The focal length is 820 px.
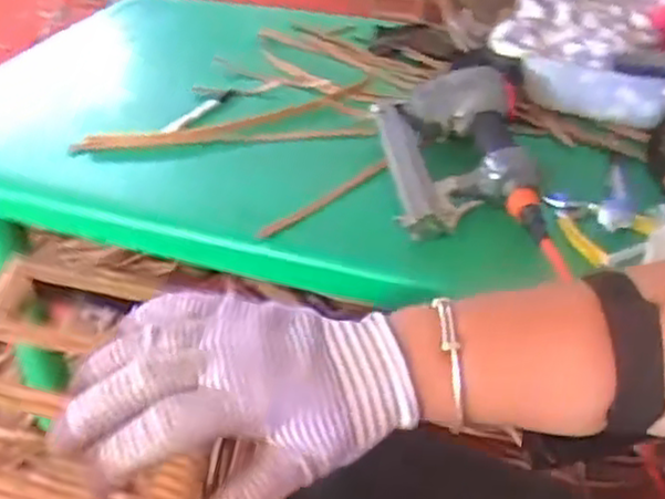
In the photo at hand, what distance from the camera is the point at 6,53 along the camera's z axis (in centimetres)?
223.7

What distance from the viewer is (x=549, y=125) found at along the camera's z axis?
2.629ft

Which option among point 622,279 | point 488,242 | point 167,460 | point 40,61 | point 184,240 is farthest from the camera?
point 40,61

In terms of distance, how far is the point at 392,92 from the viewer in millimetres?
925

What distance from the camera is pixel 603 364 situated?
385mm

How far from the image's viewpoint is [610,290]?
393 millimetres

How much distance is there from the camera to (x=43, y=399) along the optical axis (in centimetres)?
37.8

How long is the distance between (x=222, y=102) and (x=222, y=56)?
0.270ft

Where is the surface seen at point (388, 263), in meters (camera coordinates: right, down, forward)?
(0.049, 0.012, 0.706)

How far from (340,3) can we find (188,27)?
3.917 ft

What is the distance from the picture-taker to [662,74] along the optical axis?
0.74 meters

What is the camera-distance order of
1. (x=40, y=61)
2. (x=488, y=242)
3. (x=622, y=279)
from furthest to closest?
(x=40, y=61) → (x=488, y=242) → (x=622, y=279)

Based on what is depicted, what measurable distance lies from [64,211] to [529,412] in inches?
22.27

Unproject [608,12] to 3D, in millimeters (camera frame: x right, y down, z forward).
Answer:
(281, -241, 829)

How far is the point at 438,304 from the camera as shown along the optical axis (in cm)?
40.9

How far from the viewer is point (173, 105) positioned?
955mm

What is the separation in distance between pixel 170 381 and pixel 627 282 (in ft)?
0.72

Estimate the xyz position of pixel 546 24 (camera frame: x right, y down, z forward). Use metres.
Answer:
(0.210, -0.221, 0.802)

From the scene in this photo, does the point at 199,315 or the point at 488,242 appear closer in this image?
the point at 199,315

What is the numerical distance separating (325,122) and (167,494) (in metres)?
0.59

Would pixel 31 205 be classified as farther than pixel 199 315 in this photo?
Yes

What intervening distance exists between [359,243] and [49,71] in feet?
1.67

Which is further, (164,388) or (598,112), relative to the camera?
(598,112)
